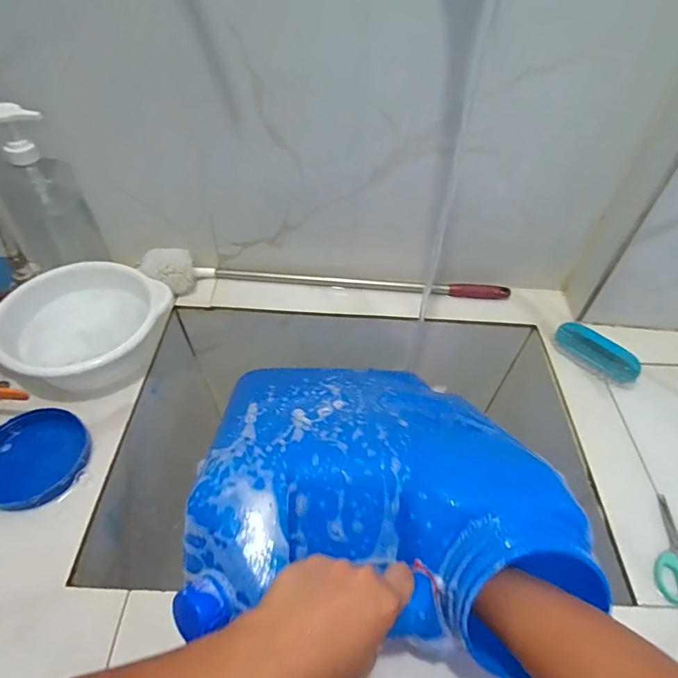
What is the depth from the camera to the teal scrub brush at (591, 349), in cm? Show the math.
Edges: (556, 329), (638, 377)
True size parallel to the image plane ≈ 14.0 cm
Apparent size = √((638 − 556)² + (377 − 329)²) = 95 px
Focal length ≈ 460 px
Depth = focal length × true size ÷ apparent size = 460 × 14.0 ÷ 95 = 67.8 cm
